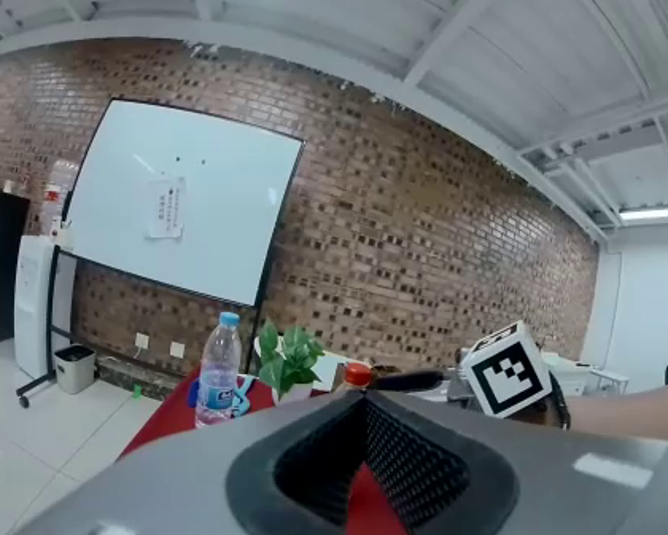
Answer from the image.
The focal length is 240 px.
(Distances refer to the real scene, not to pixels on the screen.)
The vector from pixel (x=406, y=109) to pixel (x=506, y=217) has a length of 129 centimetres.
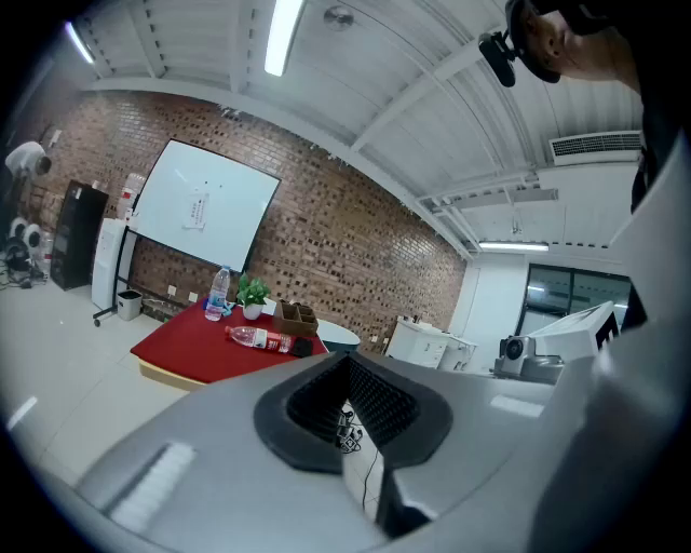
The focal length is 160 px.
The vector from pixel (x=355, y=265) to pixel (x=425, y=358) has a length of 186 centimetres.
